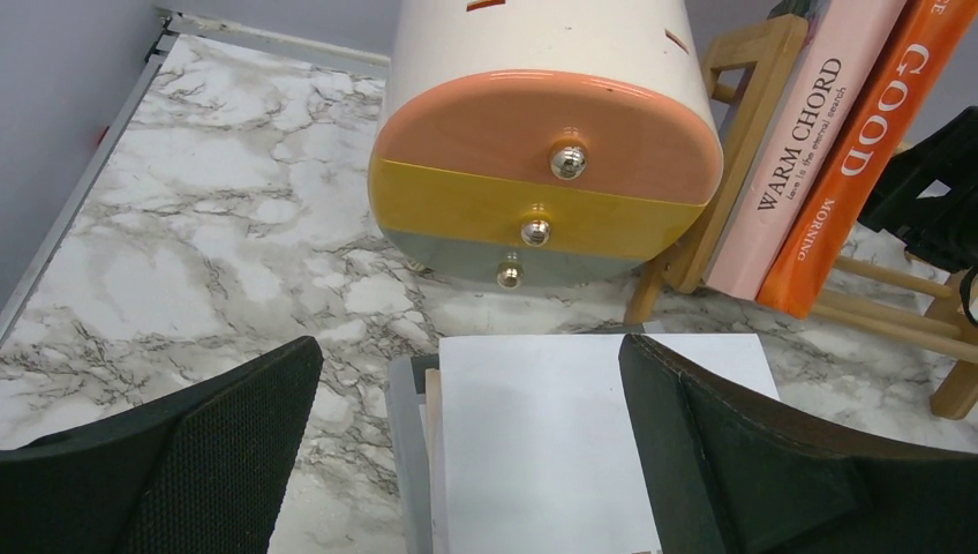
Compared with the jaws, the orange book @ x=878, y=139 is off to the right.
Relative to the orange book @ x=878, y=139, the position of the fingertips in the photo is lower.
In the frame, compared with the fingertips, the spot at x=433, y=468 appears lower.
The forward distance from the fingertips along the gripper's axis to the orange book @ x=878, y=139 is 182 millimetres.
